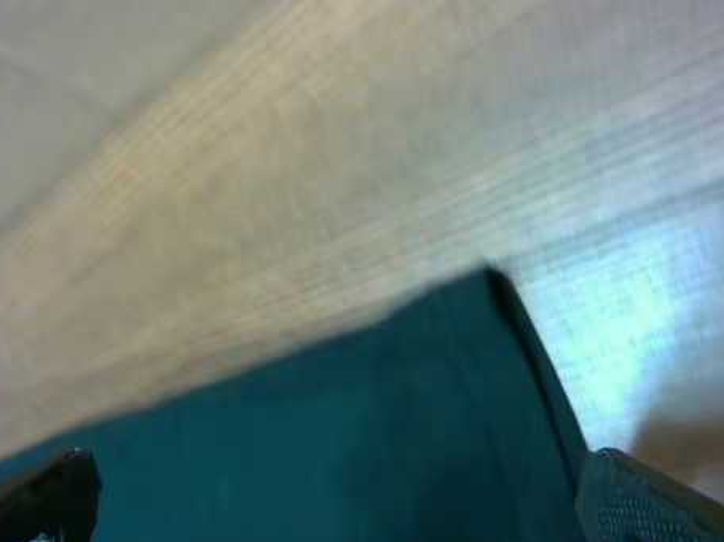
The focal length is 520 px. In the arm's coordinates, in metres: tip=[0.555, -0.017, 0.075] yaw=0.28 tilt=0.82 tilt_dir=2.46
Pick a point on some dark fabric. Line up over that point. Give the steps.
Dark fabric: pixel (377, 456)
Spot straight below the gripper: (468, 443)
Gap right in the image ≈ -0.032 m
Gap up in the image ≈ -0.005 m
Image right, in the arm's axes = (cos(yaw), sin(yaw)) = (cos(0.28), sin(0.28)) = (0.961, 0.276)
Image up, in the arm's axes = (-sin(yaw), cos(yaw)) = (-0.276, 0.961)
Move = gap right × image right + gap up × image up = -0.032 × (0.961, 0.276) + (-0.005) × (-0.276, 0.961) = (-0.029, -0.014) m
New position = tip + move = (0.555, -0.017) + (-0.029, -0.014) = (0.526, -0.031) m
Length of the move = √((-0.029)² + (-0.014)²) = 0.032 m
Lined up to begin with (within 0.02 m)? 0.032 ≥ 0.02, so no
